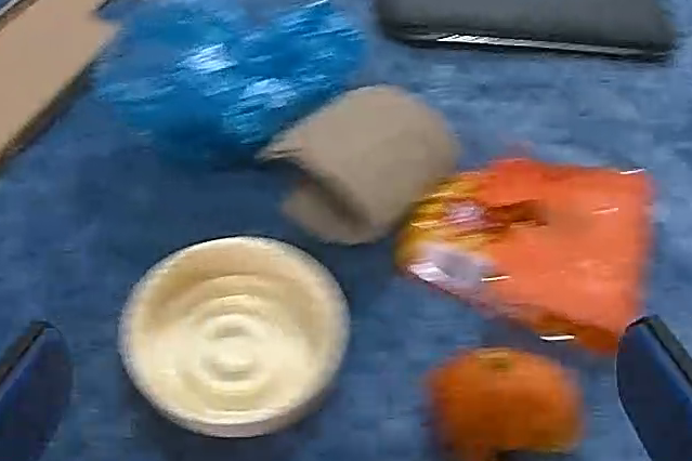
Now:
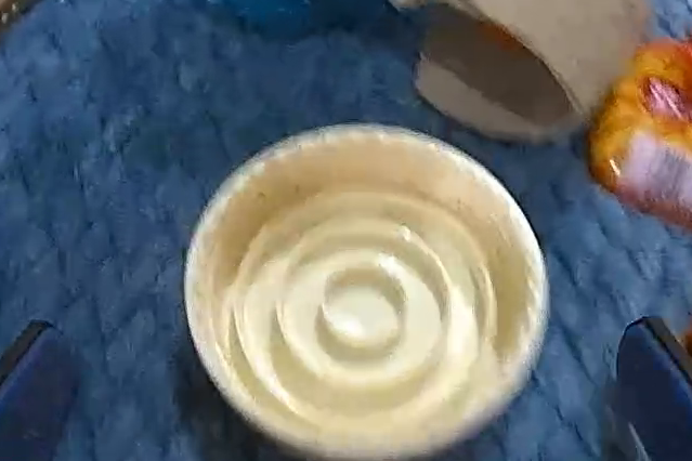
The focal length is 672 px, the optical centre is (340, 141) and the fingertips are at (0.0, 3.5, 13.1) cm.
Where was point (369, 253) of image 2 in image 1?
[237, 315]
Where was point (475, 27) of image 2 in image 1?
[309, 175]
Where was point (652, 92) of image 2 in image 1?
[449, 210]
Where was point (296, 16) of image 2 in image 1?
[205, 161]
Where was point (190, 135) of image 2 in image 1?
[136, 237]
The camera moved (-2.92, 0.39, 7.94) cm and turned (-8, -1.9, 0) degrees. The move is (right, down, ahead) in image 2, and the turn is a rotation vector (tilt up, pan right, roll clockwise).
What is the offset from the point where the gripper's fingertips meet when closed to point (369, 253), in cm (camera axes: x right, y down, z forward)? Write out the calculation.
In image 1: (237, 315)
Lens distortion: small
With the camera's turn undone = (237, 315) rotated by (8, 1.9, 0) degrees = (262, 217)
Parallax in x = 262 - 369 = -107 px
Pixels from centre = 262 - 340 = -78 px
Depth = (focal length * move right - pixels from centre * move ahead) / parallax = (672 * (-2.92) - (-78) * 7.94) / (-107) = (-1962.24 - (-619.32)) / (-107) = -1342.92 / (-107) = 12.6 cm
Right of the camera = (x - centre x) * depth / focal length = (369 - 340) * 12.6 / 672 = 0.5 cm
Down from the camera = (y - centre y) * depth / focal length = (253 - 141) * 12.6 / 672 = 2.1 cm
Offset = (right, down, depth) - fingertips = (0.5, 2.1, 12.6) - (0.0, 3.5, 13.1) = (0.5, -1.4, -0.5) cm
Would closing now pinch that exact spot? maybe
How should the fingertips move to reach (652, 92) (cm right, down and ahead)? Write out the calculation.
In image 1: (449, 210)
Lens distortion: too large to triangulate
Depth ≈ 14.5 cm
Right of the camera ≈ 7.3 cm
Down from the camera ≈ -1.1 cm
Offset = (right, down, depth) - fingertips = (7.3, -1.1, 14.5) - (0.0, 3.5, 13.1) = (7.3, -4.6, 1.4) cm
Would closing now pinch that exact spot? no
